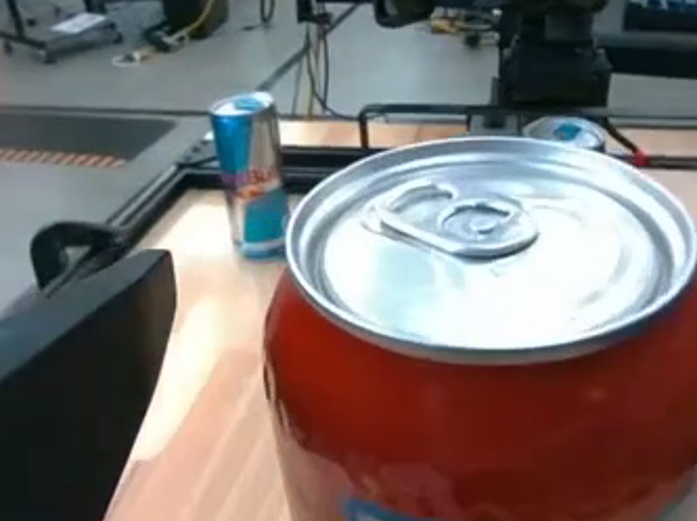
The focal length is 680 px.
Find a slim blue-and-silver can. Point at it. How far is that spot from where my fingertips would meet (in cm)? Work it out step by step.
Where the fingertips would meet: pixel (433, 281), depth ≈ 11.0 cm
Slim blue-and-silver can: pixel (245, 128), depth ≈ 52.4 cm
Forward = object depth - fingertip depth = 52.4 - 11.0 = 41.4 cm
Right of the fingertips ≈ -10.6 cm
Down from the fingertips ≈ -4.6 cm
Distance = √(forward² + right² + down²) = √(41.4² + (-10.6)² + (-4.6)²) = 43.0 cm
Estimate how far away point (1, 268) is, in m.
2.22
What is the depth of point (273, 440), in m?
0.40
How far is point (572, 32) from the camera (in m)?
0.54
